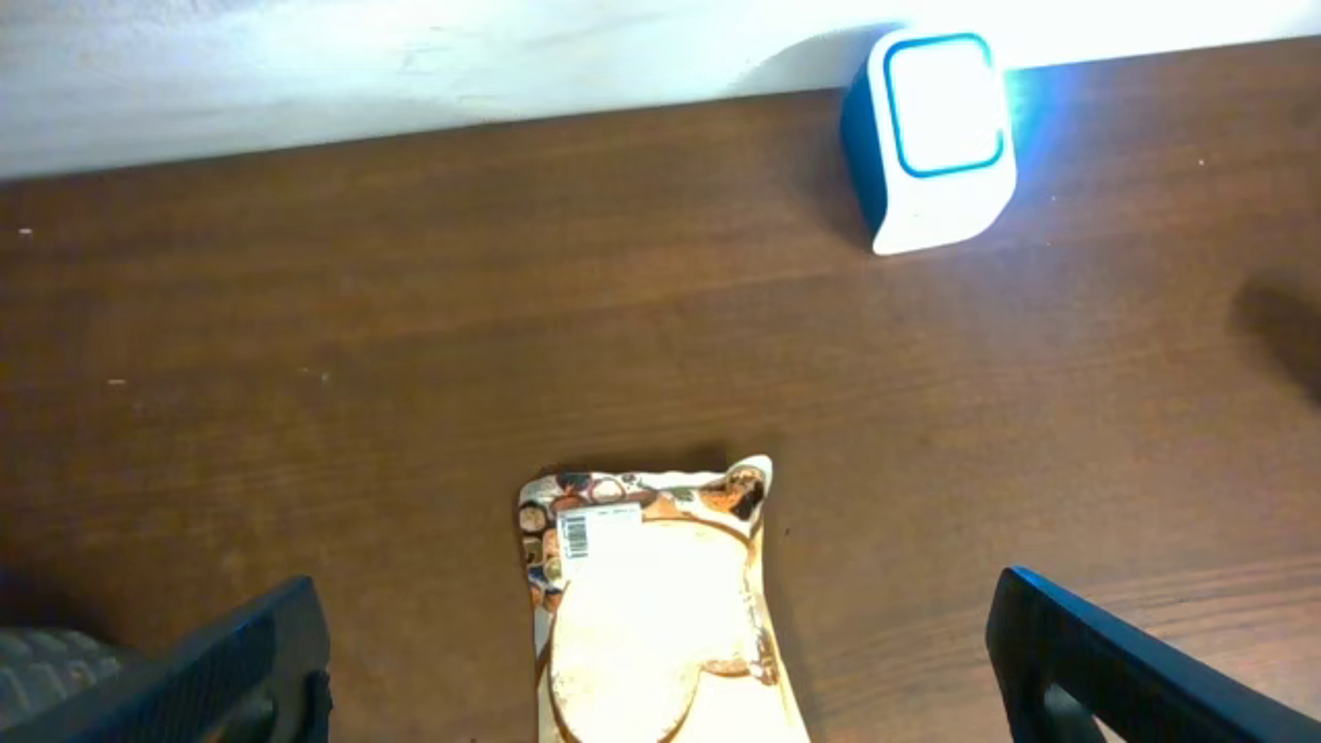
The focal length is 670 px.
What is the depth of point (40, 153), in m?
0.436
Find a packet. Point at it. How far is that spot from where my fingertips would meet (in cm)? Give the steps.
Where the fingertips would meet: at (656, 610), depth ~ 9.5 cm
Packet: at (653, 636), depth ~ 37.7 cm
Forward = object depth - fingertip depth = 37.7 - 9.5 = 28.2 cm
Right of the fingertips ~ -0.5 cm
Down from the fingertips ~ 11.4 cm
Straight-line distance = sqrt(forward**2 + right**2 + down**2) = sqrt(28.2**2 + (-0.5)**2 + 11.4**2) = 30.4 cm
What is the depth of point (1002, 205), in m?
0.448
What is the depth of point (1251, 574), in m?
0.433
